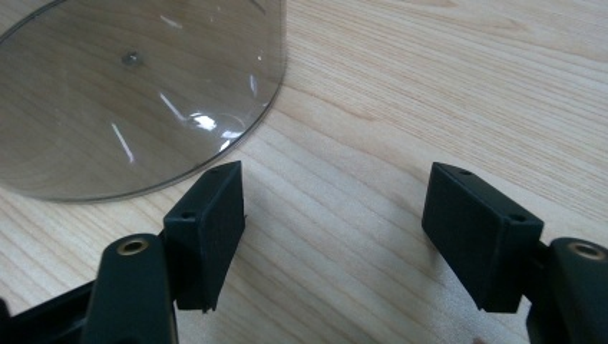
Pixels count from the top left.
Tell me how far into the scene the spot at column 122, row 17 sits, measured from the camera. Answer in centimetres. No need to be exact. 16 cm.
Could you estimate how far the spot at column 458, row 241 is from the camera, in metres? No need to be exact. 0.08 m.
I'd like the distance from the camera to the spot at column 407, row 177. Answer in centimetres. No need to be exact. 12 cm.
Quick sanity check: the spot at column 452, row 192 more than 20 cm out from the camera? No.
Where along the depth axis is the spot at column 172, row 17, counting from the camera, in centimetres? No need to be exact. 16 cm.
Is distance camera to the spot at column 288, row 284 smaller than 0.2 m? Yes.
